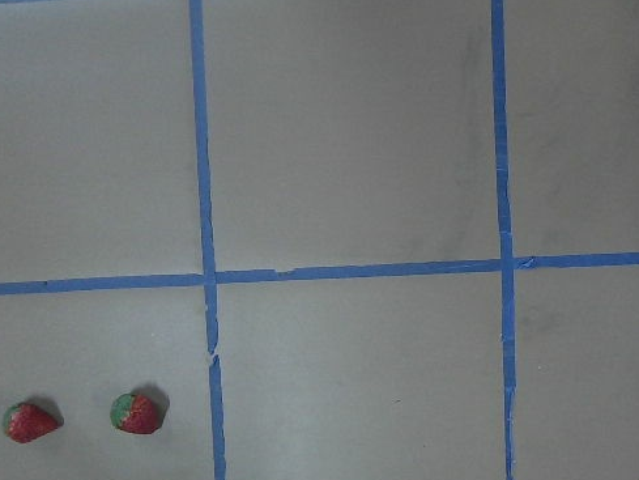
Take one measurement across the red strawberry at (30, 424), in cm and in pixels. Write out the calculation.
Real span ≈ 3.0 cm
Opposite edges: (20, 403), (36, 438)
Span in the image = √((36 - 20)² + (438 - 403)²) = 38 px
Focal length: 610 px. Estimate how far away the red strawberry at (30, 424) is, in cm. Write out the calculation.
Distance from the camera = focal length × real span / span in the image = 610 × 3.0 / 38 = 48.2 cm
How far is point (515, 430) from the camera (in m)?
0.496
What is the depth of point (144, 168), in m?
0.491
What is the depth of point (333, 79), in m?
0.484
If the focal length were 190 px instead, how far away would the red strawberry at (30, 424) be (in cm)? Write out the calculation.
Distance from the camera = focal length × real span / span in the image = 190 × 3.0 / 38 = 15.0 cm
